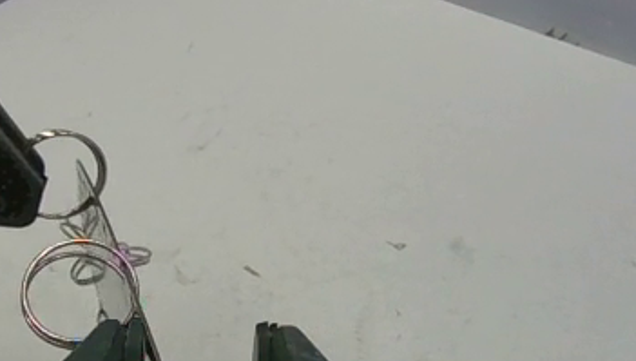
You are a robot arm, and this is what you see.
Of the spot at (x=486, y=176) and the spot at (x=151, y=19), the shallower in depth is the spot at (x=486, y=176).
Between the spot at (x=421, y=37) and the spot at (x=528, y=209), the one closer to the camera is the spot at (x=528, y=209).
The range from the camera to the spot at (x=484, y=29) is 27 inches.
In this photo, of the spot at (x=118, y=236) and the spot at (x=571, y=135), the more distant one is the spot at (x=571, y=135).
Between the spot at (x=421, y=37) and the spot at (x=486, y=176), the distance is 7 inches.
